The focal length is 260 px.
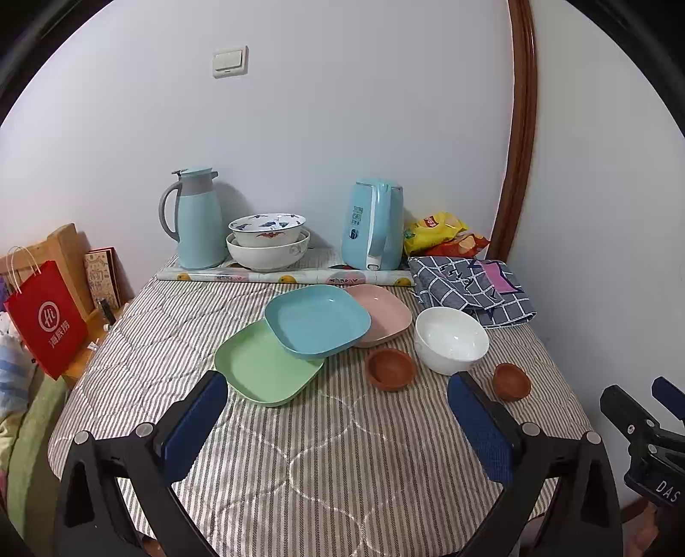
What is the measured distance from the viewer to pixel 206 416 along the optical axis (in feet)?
0.280

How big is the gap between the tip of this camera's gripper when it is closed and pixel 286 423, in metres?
0.212

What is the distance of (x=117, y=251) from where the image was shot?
0.651 meters

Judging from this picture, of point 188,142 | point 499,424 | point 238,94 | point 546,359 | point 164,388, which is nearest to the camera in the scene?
point 499,424

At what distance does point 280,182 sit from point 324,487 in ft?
2.110

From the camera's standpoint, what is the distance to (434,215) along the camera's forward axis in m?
0.642

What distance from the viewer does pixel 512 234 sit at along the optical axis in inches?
26.19

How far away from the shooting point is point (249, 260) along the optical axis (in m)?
0.518

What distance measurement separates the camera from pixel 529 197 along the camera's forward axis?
1.877ft

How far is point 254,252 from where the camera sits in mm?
504

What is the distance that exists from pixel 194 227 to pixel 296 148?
1.021ft

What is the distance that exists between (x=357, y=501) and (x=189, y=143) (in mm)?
806

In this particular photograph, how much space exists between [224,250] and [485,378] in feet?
2.070

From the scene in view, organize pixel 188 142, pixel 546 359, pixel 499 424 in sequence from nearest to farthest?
pixel 499 424 < pixel 546 359 < pixel 188 142

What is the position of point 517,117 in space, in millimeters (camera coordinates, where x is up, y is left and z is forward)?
(518, -516, 487)

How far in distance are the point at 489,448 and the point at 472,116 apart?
2.566ft

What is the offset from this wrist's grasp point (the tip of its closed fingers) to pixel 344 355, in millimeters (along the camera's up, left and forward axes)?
(-54, -10, 267)

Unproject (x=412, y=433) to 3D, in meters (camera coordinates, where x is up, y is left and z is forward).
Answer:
(-0.170, -0.093, 0.290)

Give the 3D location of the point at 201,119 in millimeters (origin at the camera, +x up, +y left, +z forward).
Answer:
(458, 350, 493)

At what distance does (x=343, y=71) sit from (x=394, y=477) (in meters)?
0.787

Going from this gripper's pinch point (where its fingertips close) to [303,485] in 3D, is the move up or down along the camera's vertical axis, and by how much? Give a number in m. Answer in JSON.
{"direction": "down", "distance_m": 0.168}

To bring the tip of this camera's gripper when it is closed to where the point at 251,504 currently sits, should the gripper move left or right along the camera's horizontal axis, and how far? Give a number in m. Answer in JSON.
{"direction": "left", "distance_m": 0.092}

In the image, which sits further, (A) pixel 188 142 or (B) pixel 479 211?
(B) pixel 479 211

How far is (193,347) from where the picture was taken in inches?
15.08

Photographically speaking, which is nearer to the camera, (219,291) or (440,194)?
(219,291)

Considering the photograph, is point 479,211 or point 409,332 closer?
point 409,332

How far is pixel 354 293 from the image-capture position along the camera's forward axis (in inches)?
19.97
